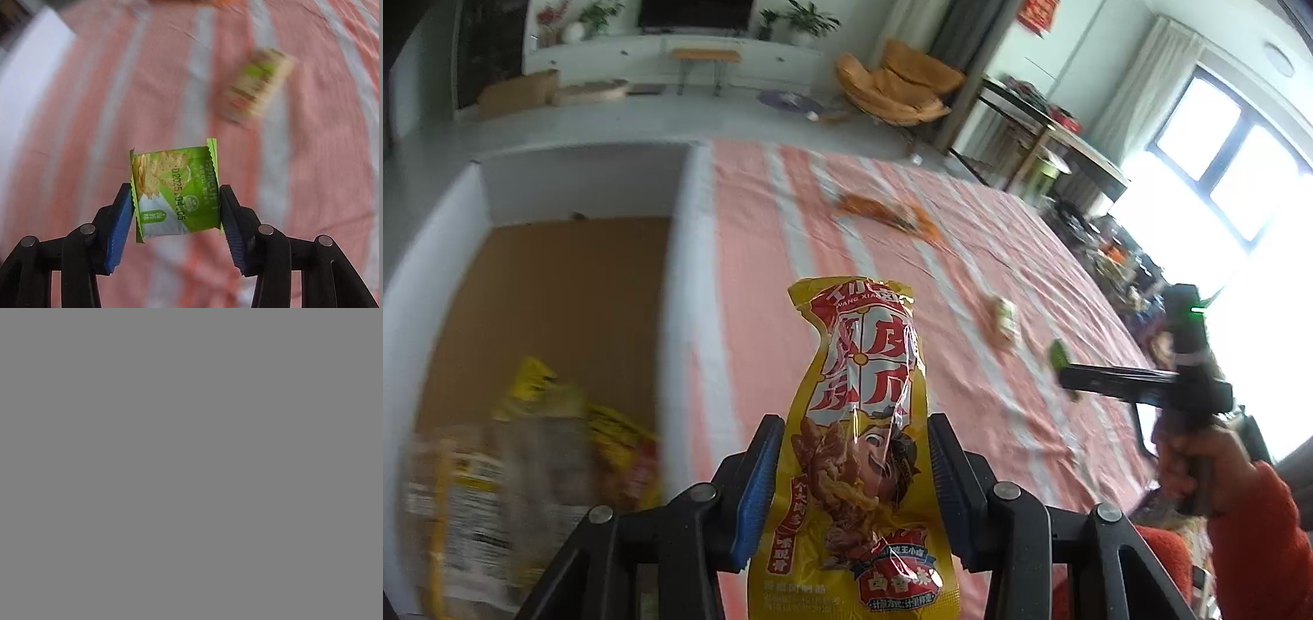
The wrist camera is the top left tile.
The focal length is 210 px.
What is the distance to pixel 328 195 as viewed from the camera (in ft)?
0.47

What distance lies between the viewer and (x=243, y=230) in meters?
0.07

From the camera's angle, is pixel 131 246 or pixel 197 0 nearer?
pixel 131 246

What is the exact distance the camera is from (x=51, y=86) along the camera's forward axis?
316 millimetres

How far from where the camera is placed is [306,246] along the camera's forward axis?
69mm

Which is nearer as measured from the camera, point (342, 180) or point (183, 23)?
point (342, 180)

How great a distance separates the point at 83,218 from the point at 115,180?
59 mm

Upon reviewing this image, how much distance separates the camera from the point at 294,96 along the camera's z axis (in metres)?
0.18

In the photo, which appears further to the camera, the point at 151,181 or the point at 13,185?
the point at 13,185

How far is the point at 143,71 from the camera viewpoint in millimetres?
250

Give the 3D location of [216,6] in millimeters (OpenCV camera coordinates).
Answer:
(45, -219, 257)

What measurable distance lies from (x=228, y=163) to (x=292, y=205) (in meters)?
0.07

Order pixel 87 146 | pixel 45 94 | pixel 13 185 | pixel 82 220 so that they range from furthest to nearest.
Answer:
1. pixel 45 94
2. pixel 13 185
3. pixel 87 146
4. pixel 82 220

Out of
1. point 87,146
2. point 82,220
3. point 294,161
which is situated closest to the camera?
point 294,161

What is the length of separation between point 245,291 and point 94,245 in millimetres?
135

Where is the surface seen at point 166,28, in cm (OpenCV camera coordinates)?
(-3.2, -18.3, 26.8)

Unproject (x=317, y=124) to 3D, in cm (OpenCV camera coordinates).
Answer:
(11.9, -2.5, 16.6)

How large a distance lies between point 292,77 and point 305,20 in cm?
11.1

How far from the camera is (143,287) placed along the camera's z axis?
0.16m

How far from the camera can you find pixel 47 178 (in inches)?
9.42

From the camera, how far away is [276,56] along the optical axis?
18.7 centimetres

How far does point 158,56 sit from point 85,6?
0.41 m
